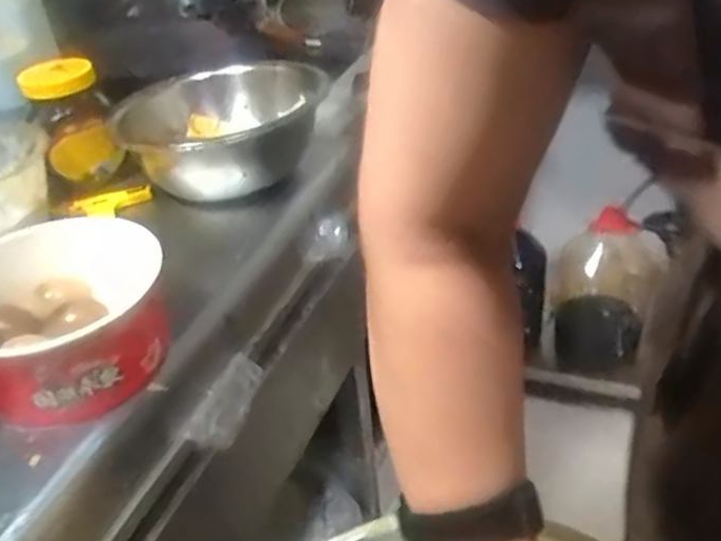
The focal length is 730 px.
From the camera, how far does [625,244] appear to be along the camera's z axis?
57.00 inches

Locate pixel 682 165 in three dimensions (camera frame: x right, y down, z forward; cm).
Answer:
(11.8, -3.8, 27.9)

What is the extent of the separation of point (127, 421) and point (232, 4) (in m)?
1.234

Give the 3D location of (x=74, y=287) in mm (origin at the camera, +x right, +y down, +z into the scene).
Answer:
(-221, 13, 554)

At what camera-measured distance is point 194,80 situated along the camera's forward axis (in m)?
0.790

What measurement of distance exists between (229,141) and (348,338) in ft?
0.896

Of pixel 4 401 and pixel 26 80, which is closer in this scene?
pixel 4 401

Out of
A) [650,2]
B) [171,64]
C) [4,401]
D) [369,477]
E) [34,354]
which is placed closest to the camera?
[650,2]

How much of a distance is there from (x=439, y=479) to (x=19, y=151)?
0.604 m

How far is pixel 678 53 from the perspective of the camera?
24.0 cm

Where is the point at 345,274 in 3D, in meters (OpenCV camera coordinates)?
(-0.017, 0.005, 0.791)

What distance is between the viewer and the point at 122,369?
476 millimetres

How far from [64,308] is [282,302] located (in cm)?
19.2

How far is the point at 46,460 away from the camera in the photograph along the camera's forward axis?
0.448 m

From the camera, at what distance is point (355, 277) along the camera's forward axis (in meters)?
0.809

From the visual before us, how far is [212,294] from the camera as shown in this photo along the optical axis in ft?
1.907

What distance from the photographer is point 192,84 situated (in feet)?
2.643

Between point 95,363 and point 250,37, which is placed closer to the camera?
point 95,363

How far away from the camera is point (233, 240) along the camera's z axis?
0.618 metres

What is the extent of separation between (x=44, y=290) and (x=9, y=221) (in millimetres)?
141

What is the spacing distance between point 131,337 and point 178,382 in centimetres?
6.6

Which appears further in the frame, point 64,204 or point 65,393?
point 64,204

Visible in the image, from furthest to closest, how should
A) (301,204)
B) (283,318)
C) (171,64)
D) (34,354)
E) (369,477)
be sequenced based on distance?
(171,64) → (369,477) → (301,204) → (283,318) → (34,354)
